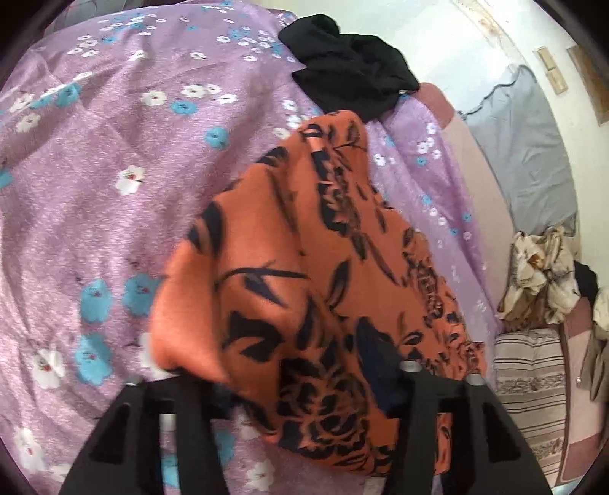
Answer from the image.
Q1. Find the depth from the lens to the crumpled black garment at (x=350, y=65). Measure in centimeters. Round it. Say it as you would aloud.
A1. Twenty-seven centimetres

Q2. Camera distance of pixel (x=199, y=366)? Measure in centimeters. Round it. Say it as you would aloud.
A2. Six centimetres

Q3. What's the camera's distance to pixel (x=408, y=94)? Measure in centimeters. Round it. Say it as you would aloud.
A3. Thirty-nine centimetres

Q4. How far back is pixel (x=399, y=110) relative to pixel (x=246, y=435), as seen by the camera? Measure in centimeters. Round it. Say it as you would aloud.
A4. Thirty centimetres

